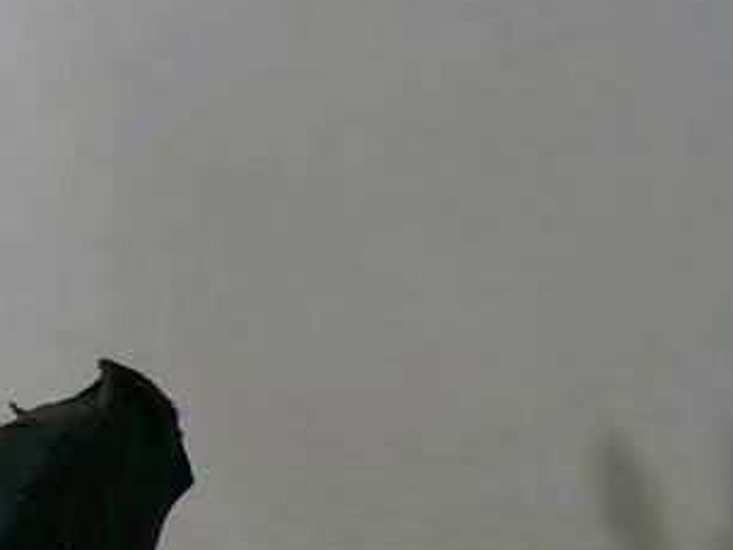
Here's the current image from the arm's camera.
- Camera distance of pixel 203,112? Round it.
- About 42 cm from the camera.
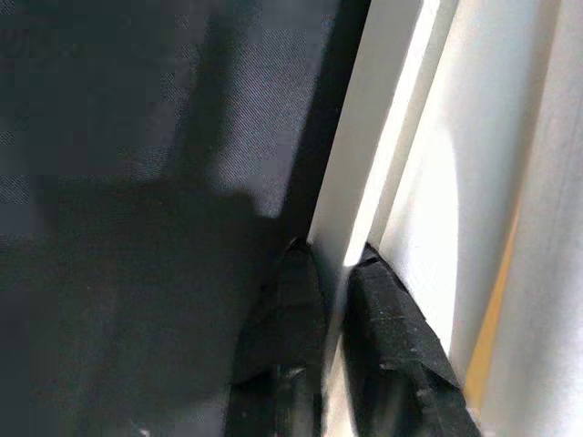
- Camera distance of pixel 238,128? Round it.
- About 11 cm from the camera.
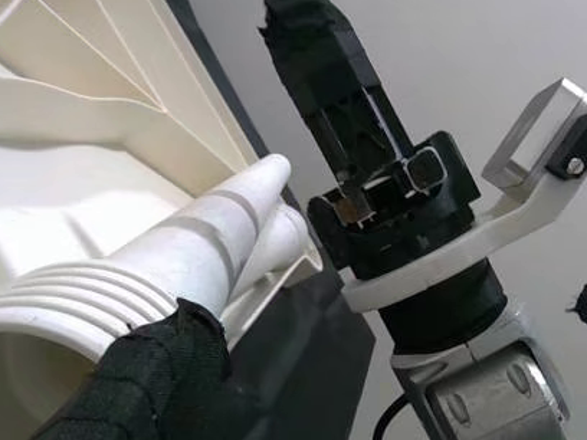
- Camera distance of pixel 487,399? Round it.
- About 20 cm from the camera.
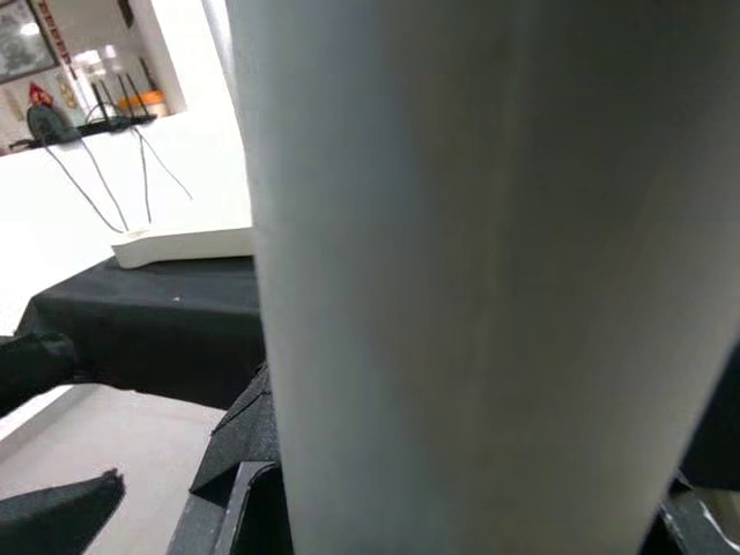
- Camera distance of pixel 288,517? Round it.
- About 6 cm from the camera.
